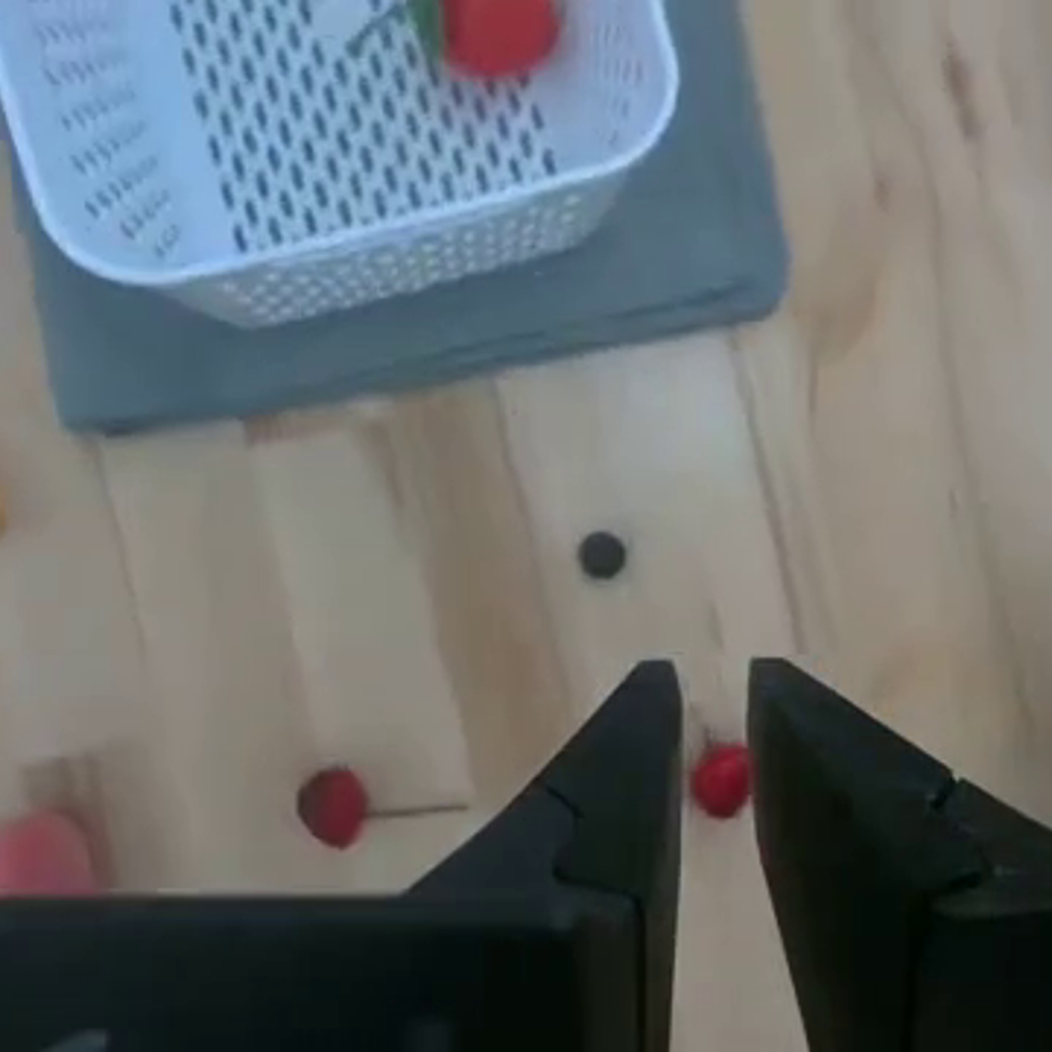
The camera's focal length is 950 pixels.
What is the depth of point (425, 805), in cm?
29.7
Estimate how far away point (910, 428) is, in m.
0.318
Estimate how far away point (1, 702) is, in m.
0.284
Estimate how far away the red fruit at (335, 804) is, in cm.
28.2
